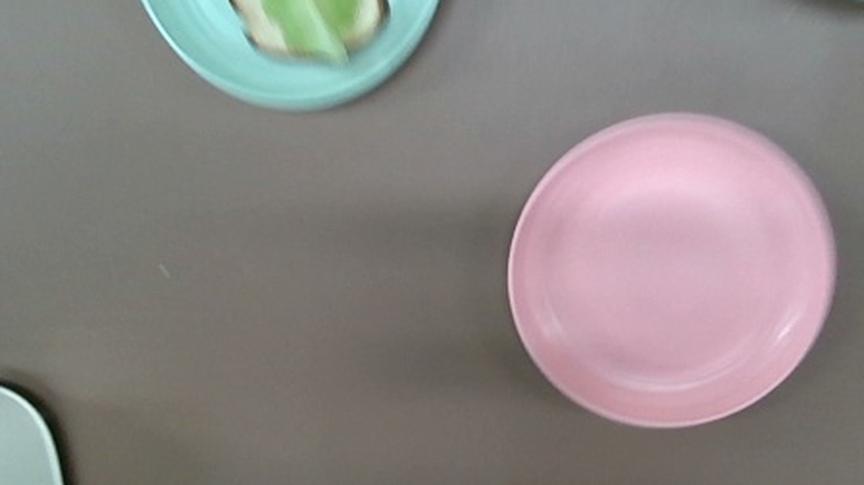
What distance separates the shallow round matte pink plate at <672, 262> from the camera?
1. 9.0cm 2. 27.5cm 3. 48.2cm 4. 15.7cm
3. 48.2cm
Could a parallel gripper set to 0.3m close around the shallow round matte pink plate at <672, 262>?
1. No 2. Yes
2. Yes
